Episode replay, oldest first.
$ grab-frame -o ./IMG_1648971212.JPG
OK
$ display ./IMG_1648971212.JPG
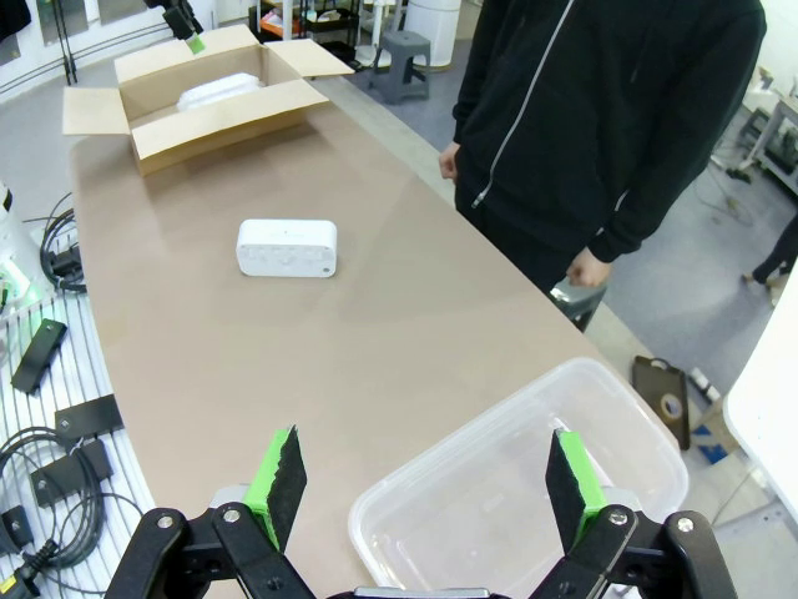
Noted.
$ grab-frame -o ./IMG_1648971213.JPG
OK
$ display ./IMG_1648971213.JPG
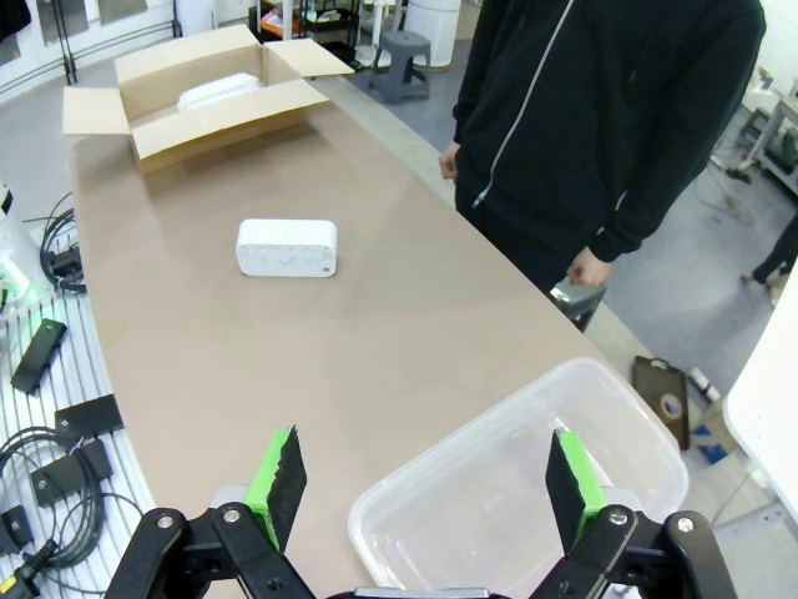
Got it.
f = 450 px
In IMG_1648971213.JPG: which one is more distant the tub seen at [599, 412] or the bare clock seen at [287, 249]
For the tub seen at [599, 412] versus the bare clock seen at [287, 249], the deeper object is the bare clock.
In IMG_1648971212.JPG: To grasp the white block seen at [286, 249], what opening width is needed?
For the white block seen at [286, 249], the width is 3.2 in.
